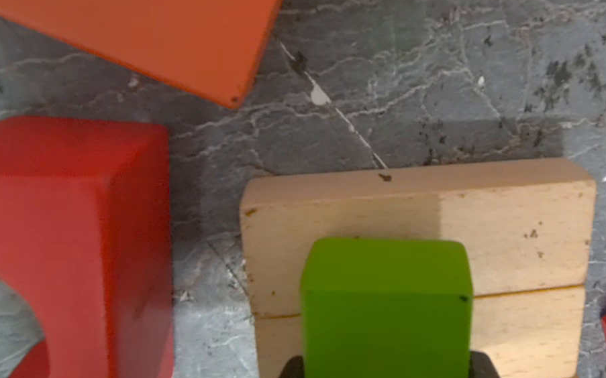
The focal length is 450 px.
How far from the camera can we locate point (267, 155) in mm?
103

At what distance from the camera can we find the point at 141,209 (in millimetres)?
91

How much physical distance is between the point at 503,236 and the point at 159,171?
2.87 inches

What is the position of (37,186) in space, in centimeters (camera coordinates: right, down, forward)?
(-3.8, -0.1, 7.5)

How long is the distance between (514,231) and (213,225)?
2.65 inches

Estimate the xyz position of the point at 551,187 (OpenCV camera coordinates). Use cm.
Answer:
(5.3, 0.0, 8.8)

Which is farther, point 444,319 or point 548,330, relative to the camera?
point 548,330

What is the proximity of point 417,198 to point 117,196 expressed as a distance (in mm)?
54

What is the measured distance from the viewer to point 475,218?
0.092 metres

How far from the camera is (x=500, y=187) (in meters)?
0.089

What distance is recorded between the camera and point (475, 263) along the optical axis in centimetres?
9.6

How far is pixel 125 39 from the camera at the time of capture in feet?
0.263

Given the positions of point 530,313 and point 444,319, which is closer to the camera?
point 444,319

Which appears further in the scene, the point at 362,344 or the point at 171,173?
the point at 171,173

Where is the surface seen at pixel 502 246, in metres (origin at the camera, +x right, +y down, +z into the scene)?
(0.044, 0.012, 0.094)

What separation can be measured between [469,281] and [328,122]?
4.4 centimetres

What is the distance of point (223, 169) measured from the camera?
0.344 feet

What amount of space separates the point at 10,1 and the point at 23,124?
0.077ft

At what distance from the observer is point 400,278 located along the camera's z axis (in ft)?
0.259

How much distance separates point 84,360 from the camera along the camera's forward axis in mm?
87

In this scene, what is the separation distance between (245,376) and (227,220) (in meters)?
0.041
